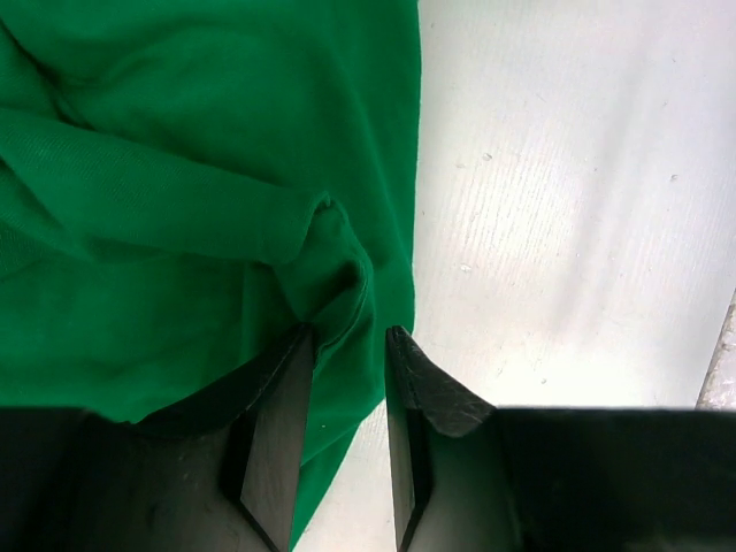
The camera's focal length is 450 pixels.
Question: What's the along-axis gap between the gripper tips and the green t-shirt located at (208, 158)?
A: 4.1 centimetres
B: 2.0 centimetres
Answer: A

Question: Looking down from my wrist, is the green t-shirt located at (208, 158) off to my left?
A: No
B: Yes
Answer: B

